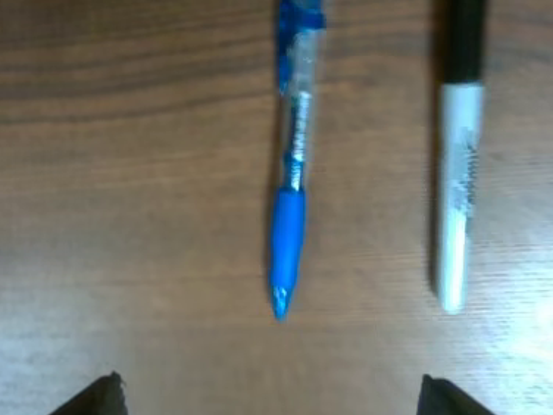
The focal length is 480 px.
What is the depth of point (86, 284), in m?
0.217
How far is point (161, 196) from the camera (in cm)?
19.7
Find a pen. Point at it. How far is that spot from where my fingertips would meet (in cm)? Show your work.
Where the fingertips would meet: pixel (274, 400), depth ≈ 9.5 cm
Pen: pixel (447, 277), depth ≈ 18.5 cm
Ahead = object depth - fingertip depth = 18.5 - 9.5 = 9.0 cm
Right of the fingertips ≈ 6.7 cm
Down from the fingertips ≈ -1.4 cm
Total distance = √(ahead² + right² + down²) = √(9.0² + 6.7² + (-1.4)²) = 11.3 cm
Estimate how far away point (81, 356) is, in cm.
23.1
